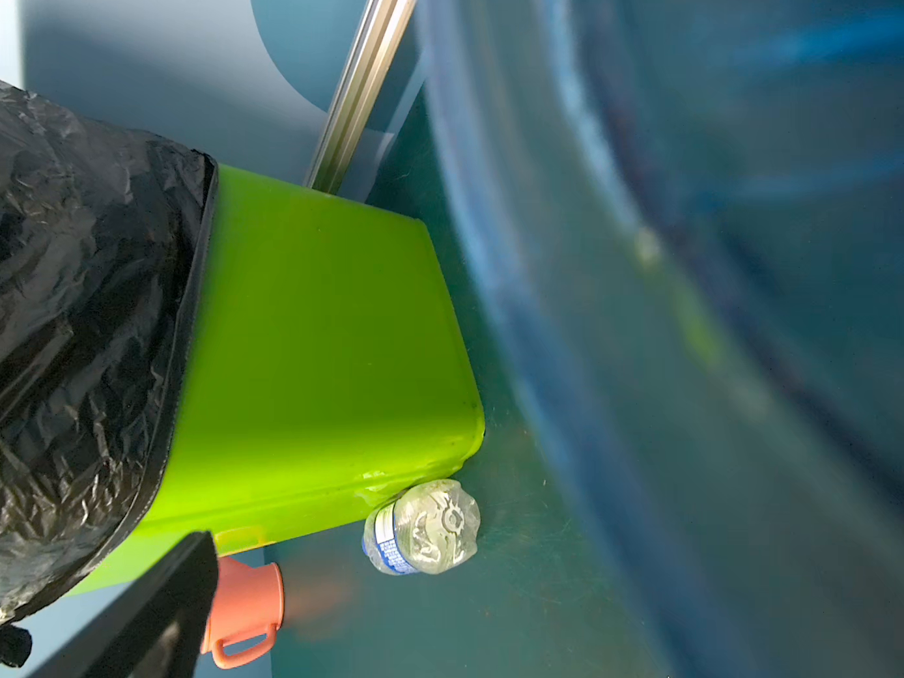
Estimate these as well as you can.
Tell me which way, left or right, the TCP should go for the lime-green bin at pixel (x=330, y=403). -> left
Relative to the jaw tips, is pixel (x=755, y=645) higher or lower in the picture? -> lower
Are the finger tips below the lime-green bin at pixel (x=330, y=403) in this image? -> yes
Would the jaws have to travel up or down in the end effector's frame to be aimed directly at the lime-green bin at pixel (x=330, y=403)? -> down
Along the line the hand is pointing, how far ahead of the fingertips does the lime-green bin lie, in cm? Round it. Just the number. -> 16
